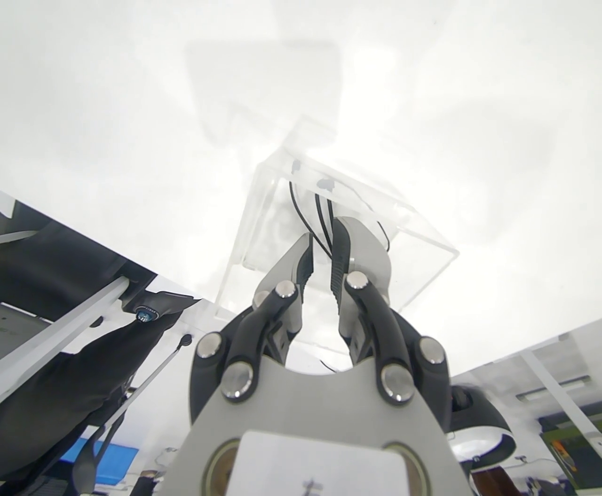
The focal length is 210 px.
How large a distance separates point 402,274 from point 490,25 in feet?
0.451

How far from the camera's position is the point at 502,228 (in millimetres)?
137

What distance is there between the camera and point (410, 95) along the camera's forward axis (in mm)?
100

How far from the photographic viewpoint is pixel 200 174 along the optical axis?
0.119m

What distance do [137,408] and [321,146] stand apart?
257.9 centimetres

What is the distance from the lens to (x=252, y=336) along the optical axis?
0.219ft

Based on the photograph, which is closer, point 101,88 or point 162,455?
point 101,88

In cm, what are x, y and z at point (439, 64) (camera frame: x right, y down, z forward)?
(5.4, -7.5, 9.4)

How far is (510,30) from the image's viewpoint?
0.289ft

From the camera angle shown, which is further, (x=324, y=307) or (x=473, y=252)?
(x=324, y=307)

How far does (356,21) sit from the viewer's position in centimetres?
8.7

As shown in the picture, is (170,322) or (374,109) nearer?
(374,109)

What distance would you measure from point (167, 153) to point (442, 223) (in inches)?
6.62

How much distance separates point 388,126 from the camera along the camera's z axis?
10.7cm

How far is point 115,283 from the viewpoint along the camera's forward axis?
0.517 metres

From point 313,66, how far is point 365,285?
9.9cm

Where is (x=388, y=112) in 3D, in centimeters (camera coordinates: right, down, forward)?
(3.5, -5.9, 10.4)
